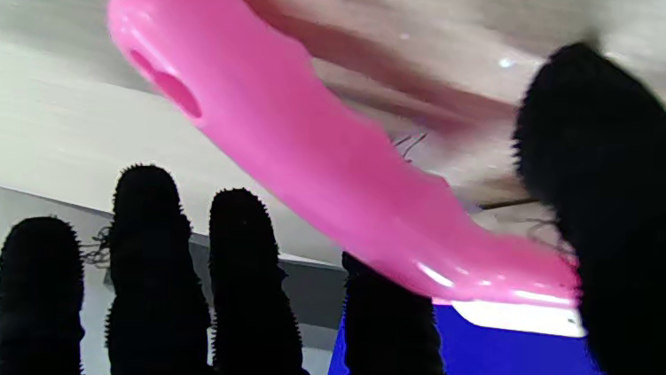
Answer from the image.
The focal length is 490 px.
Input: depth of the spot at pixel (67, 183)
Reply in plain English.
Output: Along the camera's viewing axis, the spot at pixel (67, 183) is 30.5 centimeters out.
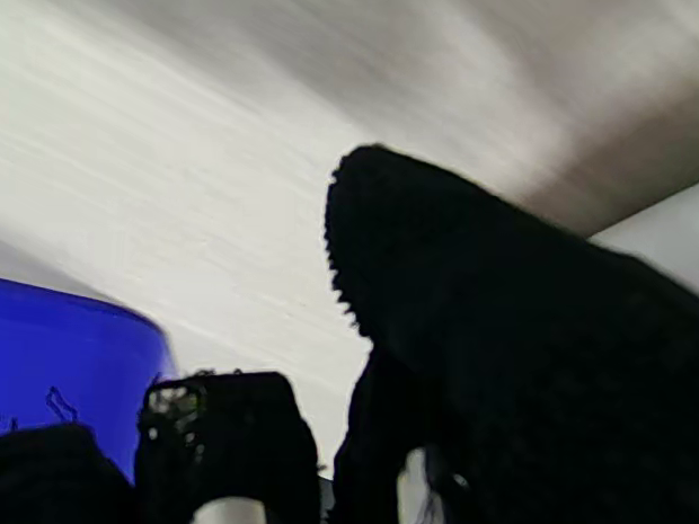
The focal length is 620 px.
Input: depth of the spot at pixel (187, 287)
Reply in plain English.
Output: Along the camera's viewing axis, the spot at pixel (187, 287) is 21.0 centimeters out.
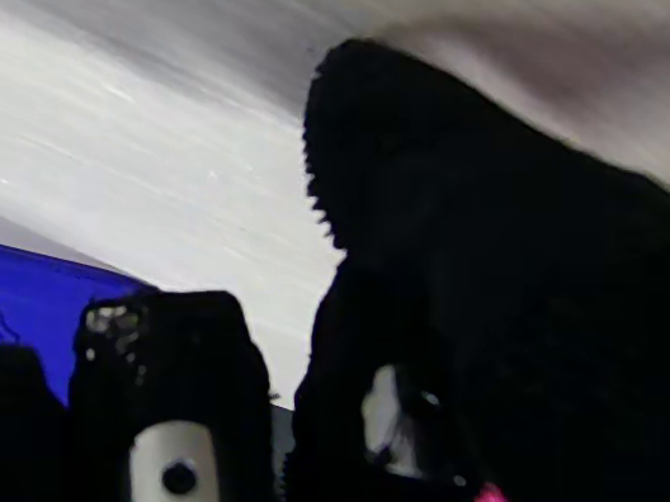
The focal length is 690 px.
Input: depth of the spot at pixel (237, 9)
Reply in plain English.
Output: Along the camera's viewing axis, the spot at pixel (237, 9) is 9.3 centimeters out.
